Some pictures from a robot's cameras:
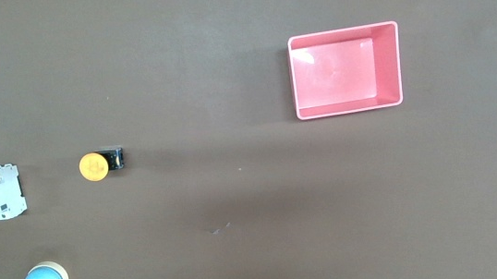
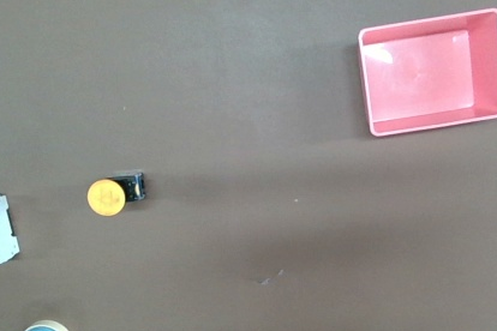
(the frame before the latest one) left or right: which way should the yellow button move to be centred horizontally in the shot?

right

